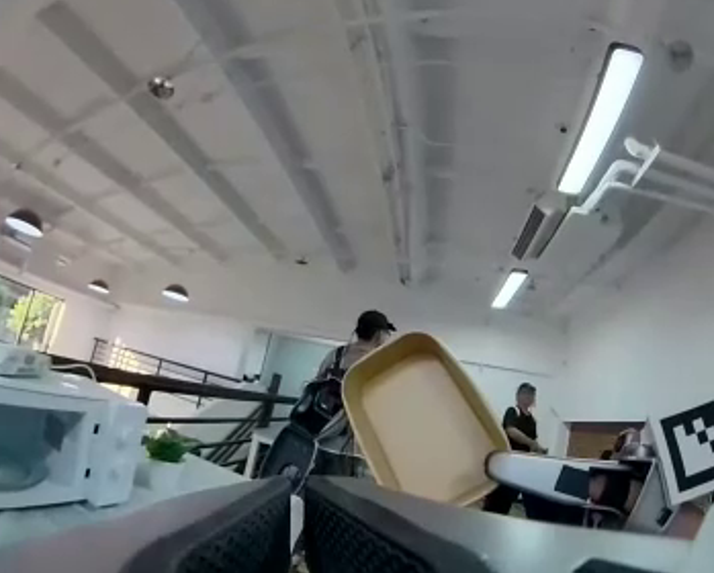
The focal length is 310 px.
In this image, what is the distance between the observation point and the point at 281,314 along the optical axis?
576.4 centimetres

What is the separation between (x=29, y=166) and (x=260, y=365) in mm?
5356

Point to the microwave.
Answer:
(15, 441)

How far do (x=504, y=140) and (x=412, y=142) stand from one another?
33.68 inches

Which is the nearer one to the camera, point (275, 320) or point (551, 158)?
point (551, 158)

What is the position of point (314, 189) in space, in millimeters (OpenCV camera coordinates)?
(-536, -1287, 3995)

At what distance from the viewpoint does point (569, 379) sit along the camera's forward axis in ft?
16.340

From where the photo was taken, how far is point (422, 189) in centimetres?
357.7

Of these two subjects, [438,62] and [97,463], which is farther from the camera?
[438,62]

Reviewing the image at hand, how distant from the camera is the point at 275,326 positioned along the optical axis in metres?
5.688

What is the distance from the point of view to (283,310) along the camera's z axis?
5789 mm

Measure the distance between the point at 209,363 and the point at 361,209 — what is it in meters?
4.003

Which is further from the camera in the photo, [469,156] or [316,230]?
[316,230]

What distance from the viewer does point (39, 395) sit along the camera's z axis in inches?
13.77

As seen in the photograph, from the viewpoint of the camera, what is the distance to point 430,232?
4.401 metres

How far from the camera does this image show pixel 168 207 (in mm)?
4641

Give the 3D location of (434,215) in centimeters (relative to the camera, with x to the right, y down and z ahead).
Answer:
(101.3, -91.7, 405.1)

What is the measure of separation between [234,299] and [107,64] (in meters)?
4.484
